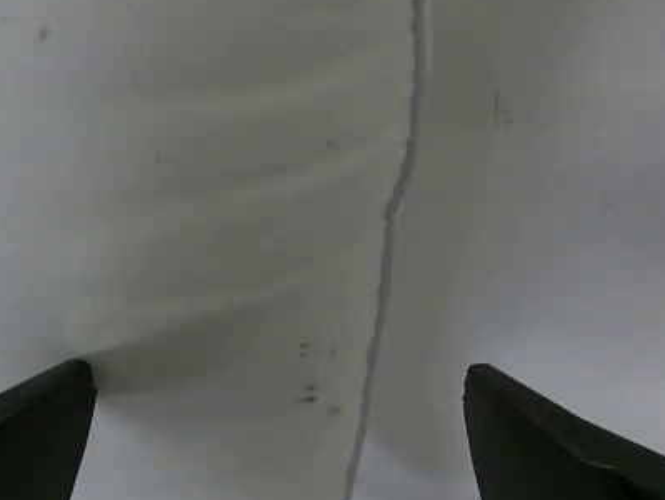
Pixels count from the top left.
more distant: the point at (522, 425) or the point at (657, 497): The point at (522, 425).
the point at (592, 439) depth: 9.8cm.
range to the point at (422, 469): 30.8cm.
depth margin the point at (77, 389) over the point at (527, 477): 2.8cm.
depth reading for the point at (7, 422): 10.2cm.
